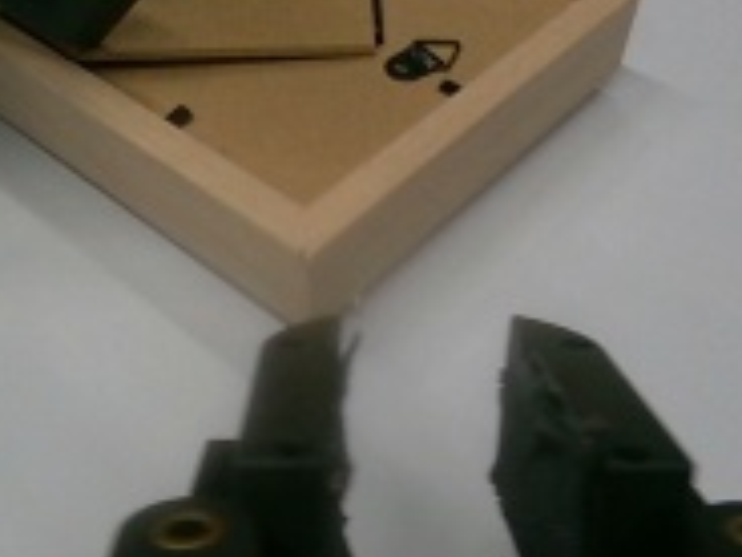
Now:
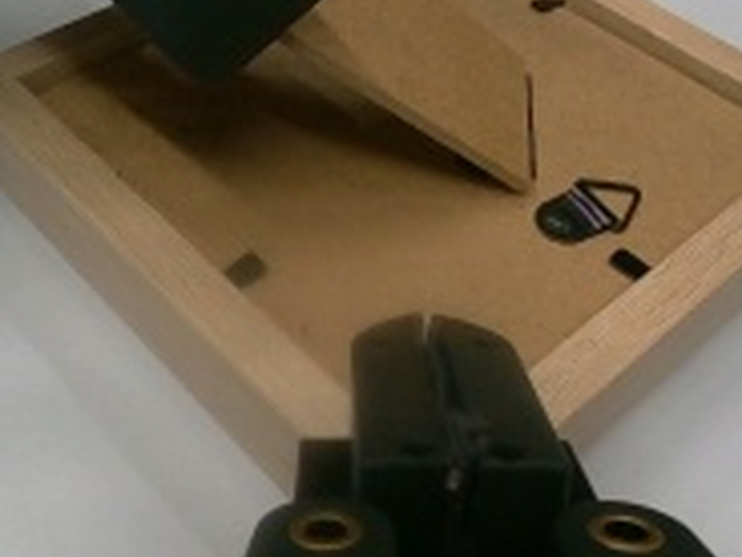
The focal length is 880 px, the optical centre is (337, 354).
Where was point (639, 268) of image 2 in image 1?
[455, 91]
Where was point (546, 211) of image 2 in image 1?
[393, 62]
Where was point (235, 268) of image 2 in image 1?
[173, 115]
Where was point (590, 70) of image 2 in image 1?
out of view
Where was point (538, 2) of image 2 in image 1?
out of view
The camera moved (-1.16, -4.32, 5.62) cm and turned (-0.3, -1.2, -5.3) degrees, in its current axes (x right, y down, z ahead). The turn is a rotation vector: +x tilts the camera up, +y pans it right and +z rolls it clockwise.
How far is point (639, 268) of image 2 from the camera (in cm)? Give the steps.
In image 1: (455, 91)
Lens distortion: small
Without the rotation = (455, 91) rotated by (0.3, 1.2, 5.3) degrees = (498, 98)
Shift in y = 98 - 268 = -170 px
Pixels from centre = 98 - 354 = -256 px
Depth = (focal length * move down - pixels from centre * move ahead) / shift = (880 * (-4.32) - (-256) * 5.62) / (-170) = (-3801.6 - (-1438.72)) / (-170) = -2362.88 / (-170) = 13.9 cm
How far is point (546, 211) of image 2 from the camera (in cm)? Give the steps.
In image 1: (393, 62)
Lens distortion: small
Without the rotation = (393, 62) rotated by (0.3, 1.2, 5.3) degrees = (439, 64)
Shift in y = 64 - 211 = -147 px
Pixels from centre = 64 - 354 = -290 px
Depth = (focal length * move down - pixels from centre * move ahead) / shift = (880 * (-4.32) - (-290) * 5.62) / (-147) = (-3801.6 - (-1629.8)) / (-147) = -2171.8 / (-147) = 14.8 cm
